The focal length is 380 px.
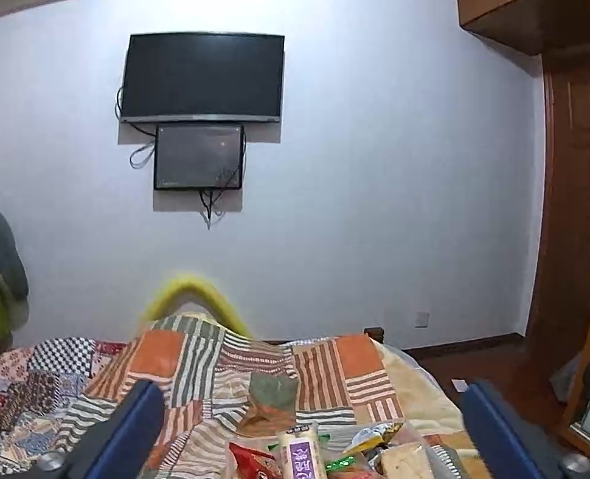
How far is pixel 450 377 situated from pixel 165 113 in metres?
1.949

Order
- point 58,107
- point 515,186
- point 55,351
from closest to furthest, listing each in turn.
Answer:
point 55,351 → point 58,107 → point 515,186

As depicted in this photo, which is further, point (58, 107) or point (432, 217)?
point (432, 217)

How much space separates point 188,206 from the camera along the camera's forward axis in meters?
1.661

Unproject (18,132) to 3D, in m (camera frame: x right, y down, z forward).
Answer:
(-1.346, -0.560, 1.405)

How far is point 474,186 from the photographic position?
1.991m

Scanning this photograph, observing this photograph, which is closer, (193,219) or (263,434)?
(263,434)

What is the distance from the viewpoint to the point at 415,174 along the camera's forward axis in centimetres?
189.5

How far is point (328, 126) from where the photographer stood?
5.773ft

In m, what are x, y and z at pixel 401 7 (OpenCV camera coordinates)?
(0.565, -1.321, 1.751)

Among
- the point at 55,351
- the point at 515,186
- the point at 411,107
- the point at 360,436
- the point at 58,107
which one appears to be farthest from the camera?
the point at 515,186

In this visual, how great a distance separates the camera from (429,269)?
78.62 inches

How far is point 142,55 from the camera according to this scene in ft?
4.753

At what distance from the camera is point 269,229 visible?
5.777ft

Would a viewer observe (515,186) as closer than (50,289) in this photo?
No

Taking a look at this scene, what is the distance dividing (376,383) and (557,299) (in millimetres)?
1795

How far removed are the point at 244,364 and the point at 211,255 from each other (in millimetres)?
880

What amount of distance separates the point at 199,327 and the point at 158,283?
0.773 metres

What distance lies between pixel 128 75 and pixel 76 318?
1164 mm

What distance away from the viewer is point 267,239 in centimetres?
176.7

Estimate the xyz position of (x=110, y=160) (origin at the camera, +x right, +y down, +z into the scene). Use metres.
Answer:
(-0.845, -0.377, 1.548)

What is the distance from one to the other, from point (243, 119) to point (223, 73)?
23.7 cm

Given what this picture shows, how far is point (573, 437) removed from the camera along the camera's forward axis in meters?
1.057
